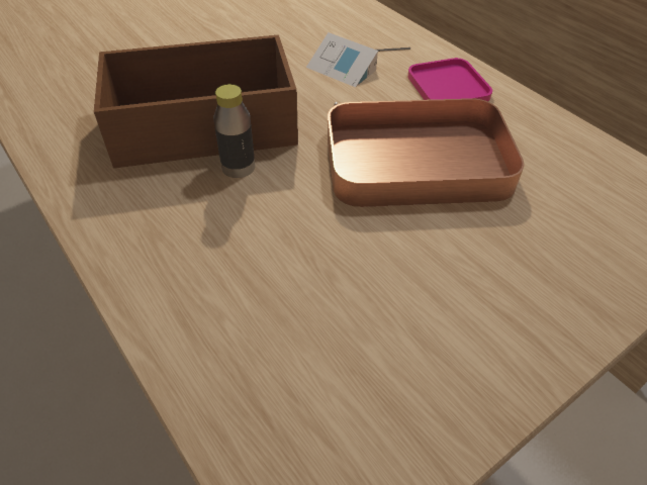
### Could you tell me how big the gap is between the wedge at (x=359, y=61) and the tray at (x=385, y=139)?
0.099 m

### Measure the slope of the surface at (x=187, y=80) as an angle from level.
90°

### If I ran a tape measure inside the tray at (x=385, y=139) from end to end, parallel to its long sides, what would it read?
0.236 m

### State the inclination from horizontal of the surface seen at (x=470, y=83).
1°

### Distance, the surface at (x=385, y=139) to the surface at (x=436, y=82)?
0.174 m

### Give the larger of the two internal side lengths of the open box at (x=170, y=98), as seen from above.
0.238 m

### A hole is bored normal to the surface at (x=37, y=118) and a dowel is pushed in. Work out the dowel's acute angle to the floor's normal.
0°

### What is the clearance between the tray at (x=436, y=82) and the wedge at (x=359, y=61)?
0.052 m

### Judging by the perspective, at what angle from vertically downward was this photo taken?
42°

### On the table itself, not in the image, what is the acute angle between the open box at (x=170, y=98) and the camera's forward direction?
77°

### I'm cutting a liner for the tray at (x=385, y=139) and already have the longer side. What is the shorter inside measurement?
0.164 m

